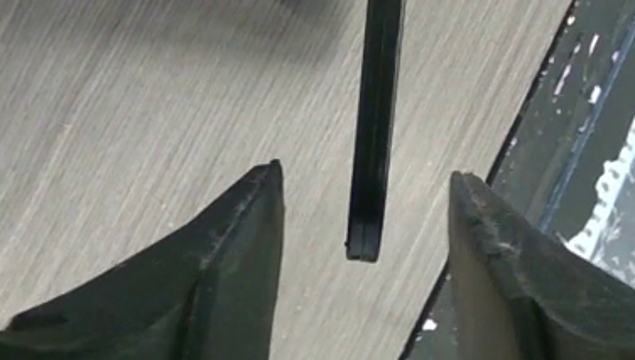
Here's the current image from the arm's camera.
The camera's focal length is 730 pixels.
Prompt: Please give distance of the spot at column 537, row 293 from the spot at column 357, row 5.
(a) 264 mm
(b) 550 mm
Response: (a) 264 mm

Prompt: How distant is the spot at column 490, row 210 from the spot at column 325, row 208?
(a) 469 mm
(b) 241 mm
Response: (b) 241 mm

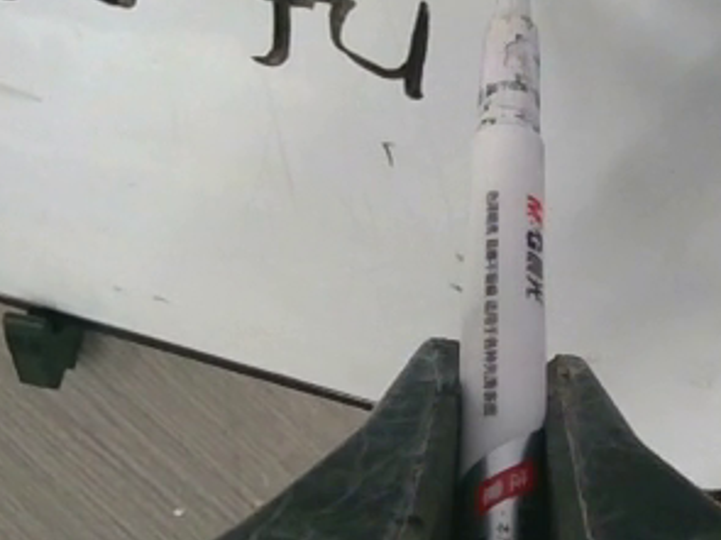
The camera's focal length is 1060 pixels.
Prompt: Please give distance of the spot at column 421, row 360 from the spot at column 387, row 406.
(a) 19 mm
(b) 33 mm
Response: (a) 19 mm

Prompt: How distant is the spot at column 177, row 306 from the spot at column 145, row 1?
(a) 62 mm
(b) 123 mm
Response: (b) 123 mm

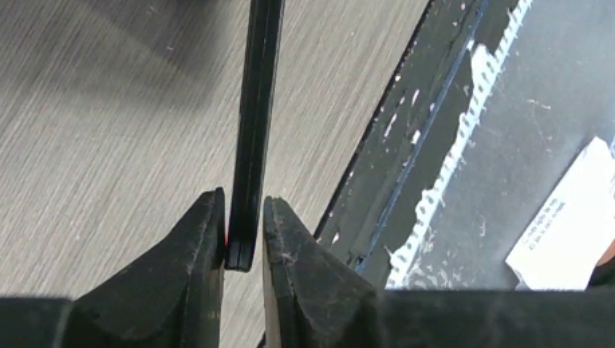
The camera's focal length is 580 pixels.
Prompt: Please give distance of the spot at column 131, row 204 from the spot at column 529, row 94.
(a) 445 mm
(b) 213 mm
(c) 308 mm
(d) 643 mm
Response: (a) 445 mm

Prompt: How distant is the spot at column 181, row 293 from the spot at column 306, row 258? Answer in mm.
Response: 25 mm

